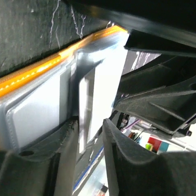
Q: Are the gripper and the pale credit card at pixel (108, 81) aligned to within 10 millimetres? Return a boolean.
A: False
